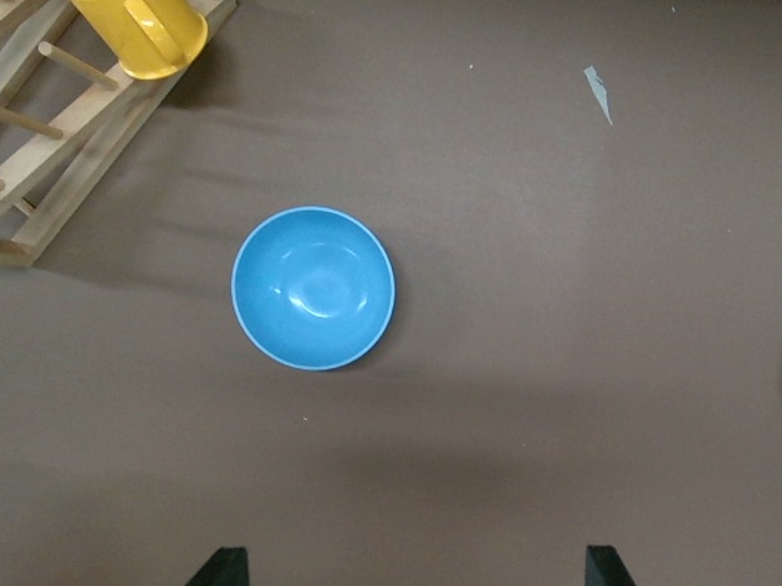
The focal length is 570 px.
For my lab report, what is the width of the blue bowl near column 314, row 287, in cm? Answer in JSON. Answer: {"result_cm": 13.7}
How far off is the blue bowl near column 314, row 287 from whoever took this picture, in cm? Answer in JSON. Answer: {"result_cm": 50.9}
